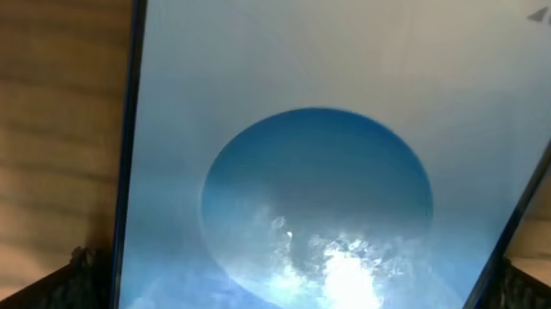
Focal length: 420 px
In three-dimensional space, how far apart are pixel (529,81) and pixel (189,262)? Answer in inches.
2.9 in.
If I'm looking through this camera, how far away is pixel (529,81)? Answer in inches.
2.8 in.
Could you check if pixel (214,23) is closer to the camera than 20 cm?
Yes.
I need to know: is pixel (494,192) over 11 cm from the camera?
No.
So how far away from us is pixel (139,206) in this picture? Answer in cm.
8.5 cm.
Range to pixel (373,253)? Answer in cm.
8.4 cm.
